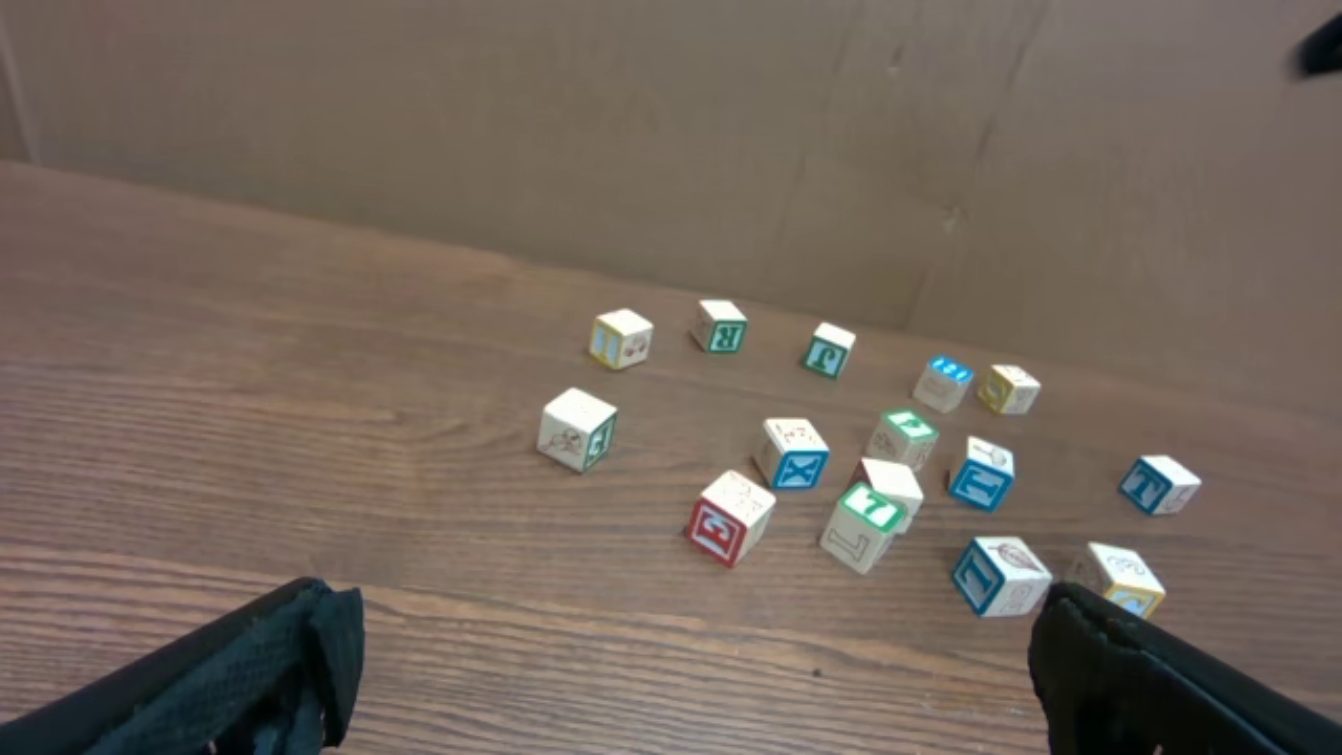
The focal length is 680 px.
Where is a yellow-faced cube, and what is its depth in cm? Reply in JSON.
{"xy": [1009, 389], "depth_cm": 53.9}
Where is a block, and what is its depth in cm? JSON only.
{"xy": [999, 575], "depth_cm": 33.8}
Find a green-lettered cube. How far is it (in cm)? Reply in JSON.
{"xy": [720, 326], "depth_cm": 51.3}
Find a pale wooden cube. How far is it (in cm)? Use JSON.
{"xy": [1112, 569], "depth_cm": 36.0}
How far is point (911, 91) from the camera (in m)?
0.545
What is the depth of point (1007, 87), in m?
0.545
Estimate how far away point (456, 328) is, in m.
0.473
